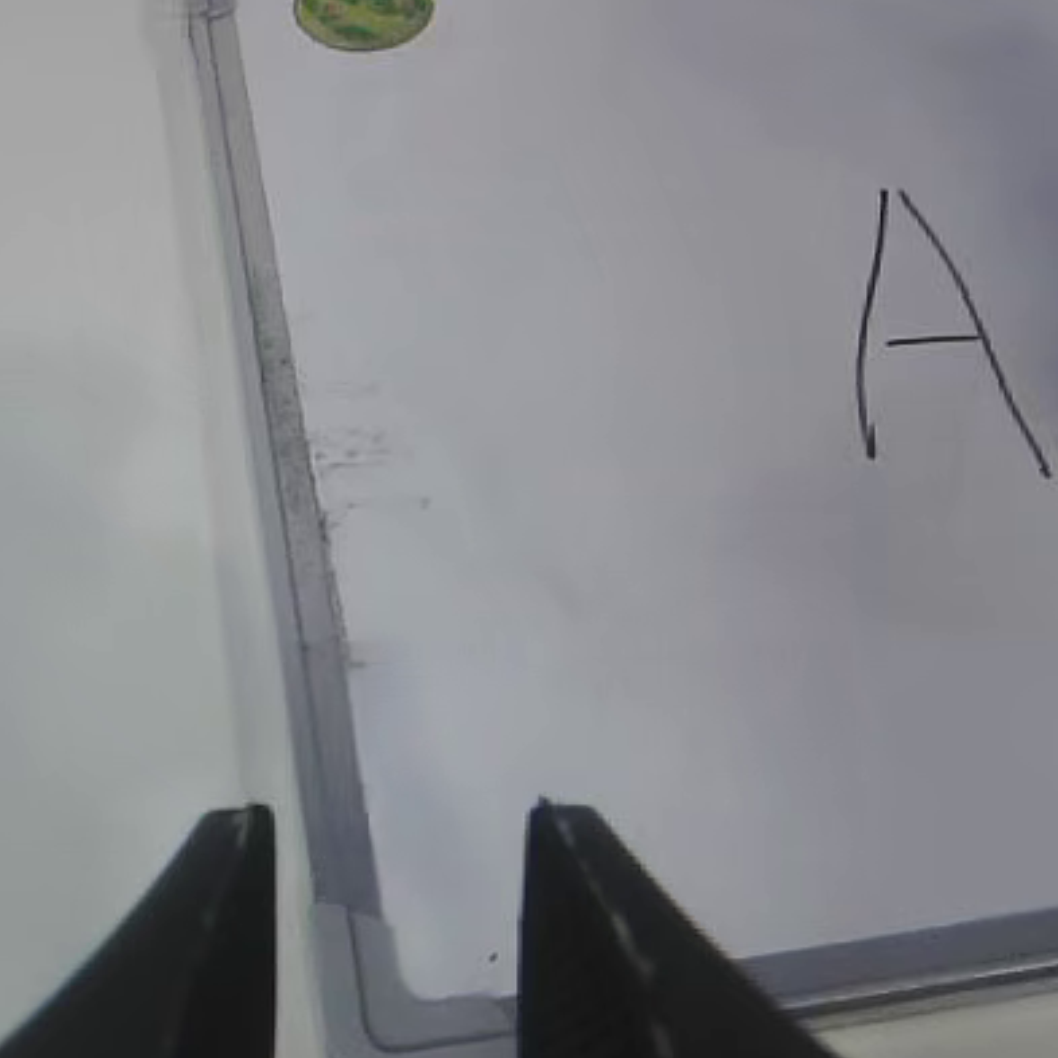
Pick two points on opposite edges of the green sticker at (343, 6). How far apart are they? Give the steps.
True size: about 5.5 cm
Edge pixels: (294, 6), (432, 6)
Size in pixels = 432 - 294 = 138 px
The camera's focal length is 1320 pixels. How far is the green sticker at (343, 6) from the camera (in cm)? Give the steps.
Depth = focal length * true size / size in pixels = 1320 * 5.5 / 138 = 52.6 cm
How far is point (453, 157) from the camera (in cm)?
49.1
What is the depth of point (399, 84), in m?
0.513
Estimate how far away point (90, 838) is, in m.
0.354
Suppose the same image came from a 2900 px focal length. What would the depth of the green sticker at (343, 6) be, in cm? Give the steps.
Depth = focal length * true size / size in pixels = 2900 * 5.5 / 138 = 115.6 cm
